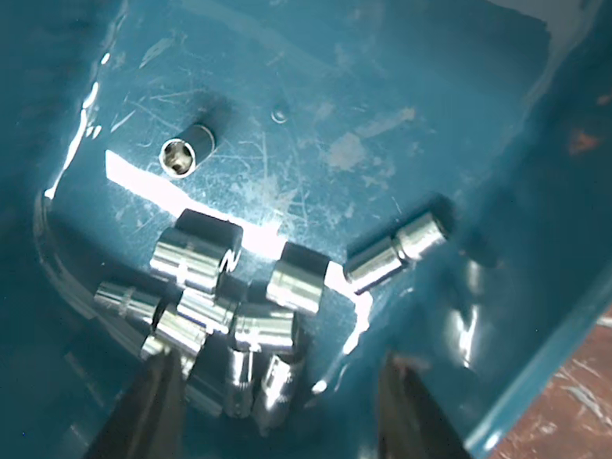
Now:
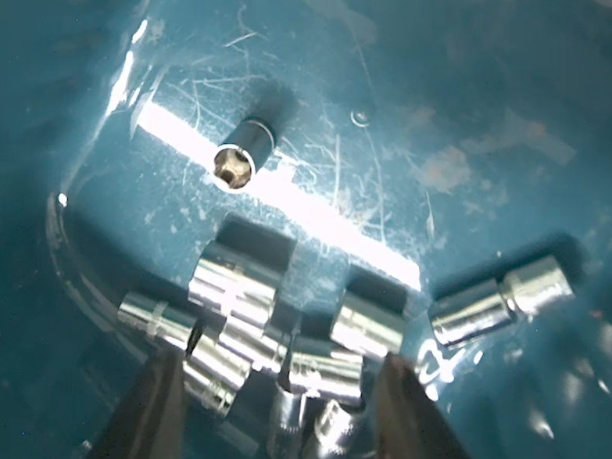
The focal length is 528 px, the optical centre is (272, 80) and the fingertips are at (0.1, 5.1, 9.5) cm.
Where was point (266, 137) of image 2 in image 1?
[209, 138]
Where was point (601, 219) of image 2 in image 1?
[464, 180]
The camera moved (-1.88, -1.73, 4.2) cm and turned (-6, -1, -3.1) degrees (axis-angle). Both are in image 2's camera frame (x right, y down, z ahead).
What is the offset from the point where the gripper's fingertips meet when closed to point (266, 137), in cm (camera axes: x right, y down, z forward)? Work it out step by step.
In image 1: (209, 138)
Lens distortion: small
Without the rotation = (209, 138) rotated by (6, 1, 3.1) degrees = (217, 79)
Parallax in y = 79 - 137 = -58 px
Pixels from centre = 79 - 80 = -1 px
Depth = (focal length · move down - pixels from centre · move ahead) / parallax = (528 · (-1.73) - (-1) · 4.2) / (-58) = (-913.44 - (-4.2)) / (-58) = -909.24 / (-58) = 15.7 cm
Right of the camera = (x - centre x) · depth / focal length = (266 - 272) · 15.7 / 528 = -0.2 cm
Down from the camera = (y - centre y) · depth / focal length = (137 - 80) · 15.7 / 528 = 1.7 cm
From the fingertips = (right, down, depth) - fingertips = (-0.2, 1.7, 15.7) - (0.1, 5.1, 9.5) = (-0.3, -3.4, 6.2) cm
Between the fingers? no
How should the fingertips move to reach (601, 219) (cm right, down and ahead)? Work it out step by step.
In image 1: (464, 180)
Lens distortion: small
Without the rotation = (464, 180) rotated by (6, 1, 3.1) degrees = (467, 134)
Parallax in x = 467 - 601 = -134 px
Pixels from centre = 467 - 272 = 195 px
Depth = (focal length · move right - pixels from centre · move ahead) / parallax = (528 · (-1.88) - 195 · 4.2) / (-134) = (-992.64 - 819) / (-134) = -1811.64 / (-134) = 13.5 cm
Right of the camera ≈ 8.4 cm
Down from the camera ≈ 3.3 cm
From the fingertips = (right, down, depth) - fingertips = (8.4, 3.3, 13.5) - (0.1, 5.1, 9.5) = (8.3, -1.8, 4.0) cm
Between the fingers? no
